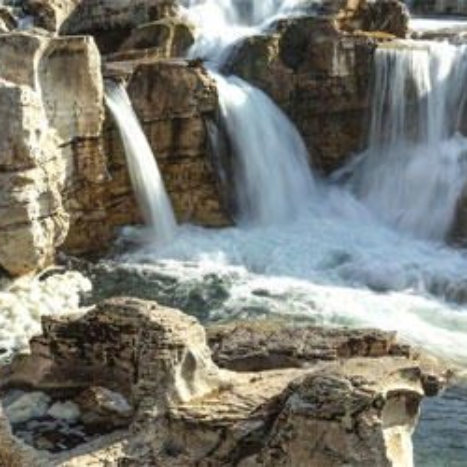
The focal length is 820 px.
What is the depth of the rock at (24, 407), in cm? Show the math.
Endpoints: (5, 413), (50, 399)
Real size ≈ 34.4 cm
Size in the image = √((50 - 5)² + (413 - 399)²) = 47 px
Depth = focal length × real size / size in the image = 820 × 34.4 / 47 = 600.2 cm
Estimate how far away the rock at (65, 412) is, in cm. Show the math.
Endpoints: (48, 408), (80, 414)
Real size ≈ 22.9 cm
Size in the image = √((80 - 48)² + (414 - 408)²) = 33 px
Depth = focal length × real size / size in the image = 820 × 22.9 / 33 = 569.0 cm
